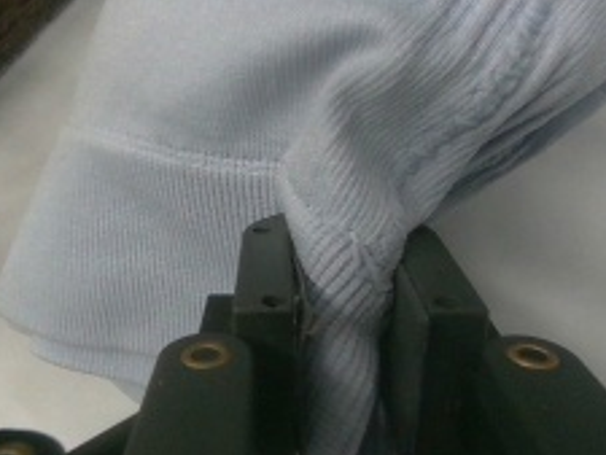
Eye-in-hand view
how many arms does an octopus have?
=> an octopus has eight arms.
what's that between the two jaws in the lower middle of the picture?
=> a bunched-up piece of ribbed fabric
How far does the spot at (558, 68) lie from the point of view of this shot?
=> 9.3 cm
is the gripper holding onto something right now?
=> yes, it is
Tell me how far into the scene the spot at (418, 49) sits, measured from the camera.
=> 9.4 cm
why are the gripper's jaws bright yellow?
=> they aren't yellow, they're a dark, blackish colour.
